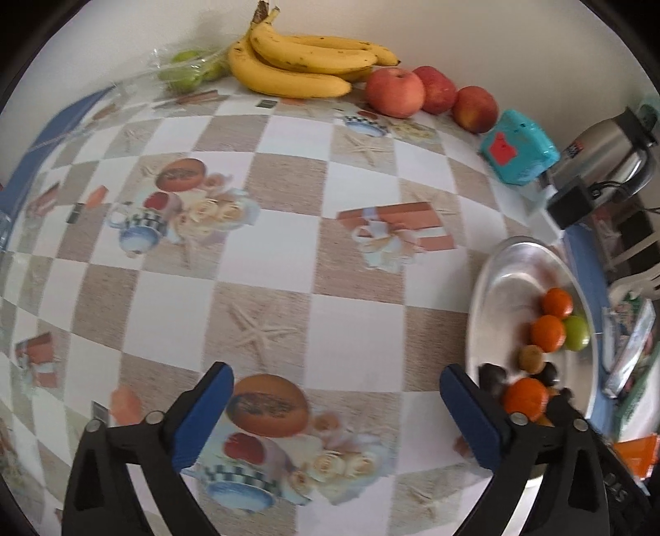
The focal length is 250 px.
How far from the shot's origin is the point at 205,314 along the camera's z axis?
149 millimetres

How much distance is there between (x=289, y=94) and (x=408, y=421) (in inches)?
13.28

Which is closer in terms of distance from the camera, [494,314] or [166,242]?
[166,242]

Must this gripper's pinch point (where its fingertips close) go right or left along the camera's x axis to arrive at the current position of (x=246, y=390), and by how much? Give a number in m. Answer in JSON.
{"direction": "left", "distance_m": 0.054}

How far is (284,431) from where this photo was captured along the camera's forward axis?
136mm

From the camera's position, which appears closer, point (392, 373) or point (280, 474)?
point (280, 474)

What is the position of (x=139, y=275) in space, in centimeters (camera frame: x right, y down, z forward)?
(-14.4, -1.1, 14.6)

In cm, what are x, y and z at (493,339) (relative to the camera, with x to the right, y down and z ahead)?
(13.5, 4.2, 18.2)

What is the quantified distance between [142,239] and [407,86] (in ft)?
0.996

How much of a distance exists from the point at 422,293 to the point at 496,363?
3.64 inches

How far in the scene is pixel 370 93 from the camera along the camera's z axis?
22.7 centimetres

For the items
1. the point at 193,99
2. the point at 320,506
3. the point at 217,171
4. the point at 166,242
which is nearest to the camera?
the point at 320,506

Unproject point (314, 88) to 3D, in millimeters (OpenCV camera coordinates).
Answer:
(-22, -227, 218)

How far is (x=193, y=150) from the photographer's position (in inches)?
7.33

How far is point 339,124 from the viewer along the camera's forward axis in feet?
0.738

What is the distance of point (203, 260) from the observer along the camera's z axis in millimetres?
160

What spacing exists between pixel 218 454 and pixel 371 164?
0.854 feet

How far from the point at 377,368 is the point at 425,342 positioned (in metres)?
0.041

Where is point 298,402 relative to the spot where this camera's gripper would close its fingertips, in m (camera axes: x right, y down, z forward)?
(-0.022, 0.034, 0.013)

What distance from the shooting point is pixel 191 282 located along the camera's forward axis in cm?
15.4

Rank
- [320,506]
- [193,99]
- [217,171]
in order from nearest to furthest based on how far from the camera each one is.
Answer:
[320,506], [217,171], [193,99]

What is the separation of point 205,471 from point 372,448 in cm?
11.0

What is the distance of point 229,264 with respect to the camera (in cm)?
16.3

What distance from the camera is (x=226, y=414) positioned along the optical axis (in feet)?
0.433

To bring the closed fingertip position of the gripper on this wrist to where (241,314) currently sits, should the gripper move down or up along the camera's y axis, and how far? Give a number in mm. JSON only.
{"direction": "up", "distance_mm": 19}

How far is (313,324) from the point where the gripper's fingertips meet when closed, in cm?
3.6
